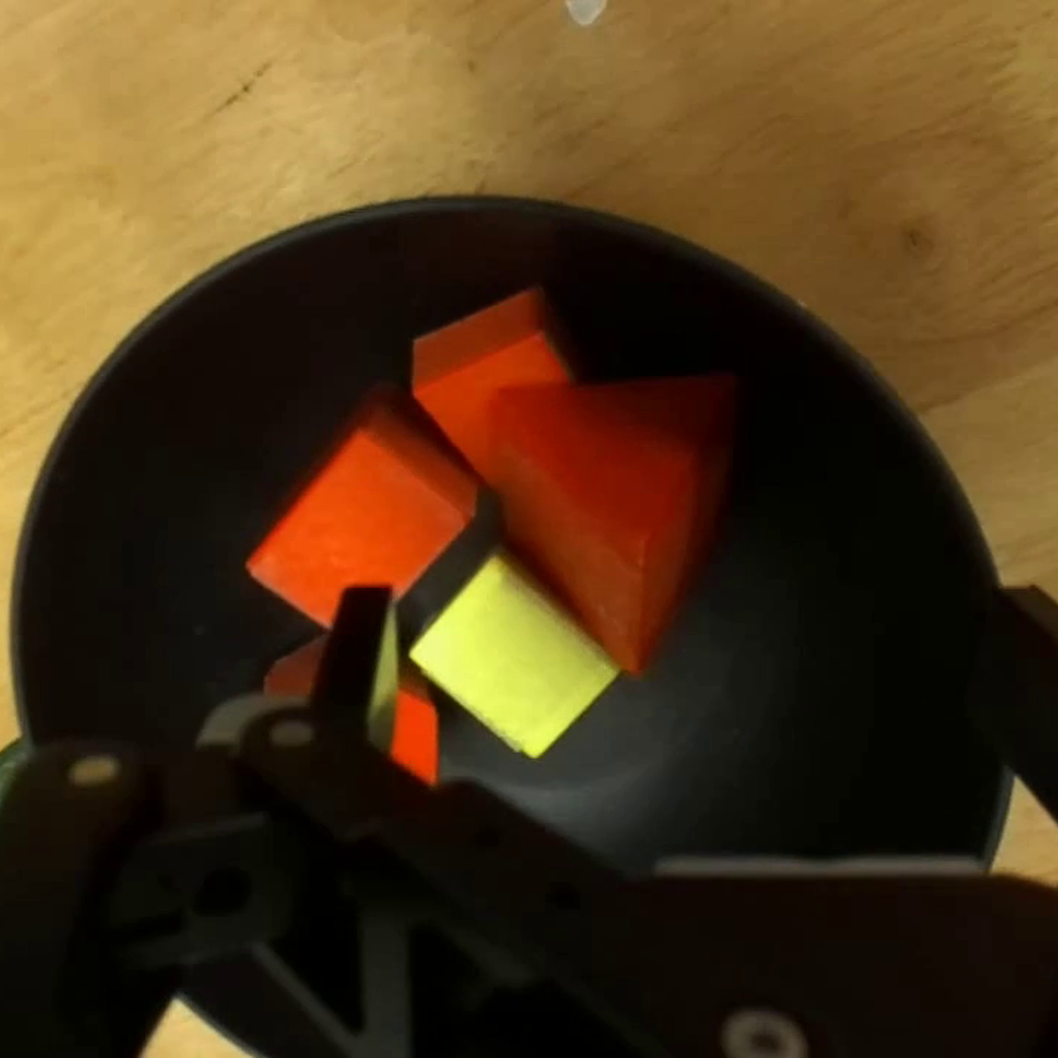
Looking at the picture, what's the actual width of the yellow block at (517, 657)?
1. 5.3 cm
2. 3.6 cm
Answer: 2
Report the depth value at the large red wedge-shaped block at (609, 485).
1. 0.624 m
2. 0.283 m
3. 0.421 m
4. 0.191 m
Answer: 4
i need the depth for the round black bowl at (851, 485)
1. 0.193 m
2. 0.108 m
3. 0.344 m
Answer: 1
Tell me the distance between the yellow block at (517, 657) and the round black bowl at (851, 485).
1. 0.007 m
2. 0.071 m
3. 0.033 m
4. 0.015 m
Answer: 2
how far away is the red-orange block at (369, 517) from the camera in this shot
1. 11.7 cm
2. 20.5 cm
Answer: 2
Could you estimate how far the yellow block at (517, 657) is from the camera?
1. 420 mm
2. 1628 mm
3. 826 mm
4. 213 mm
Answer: 4
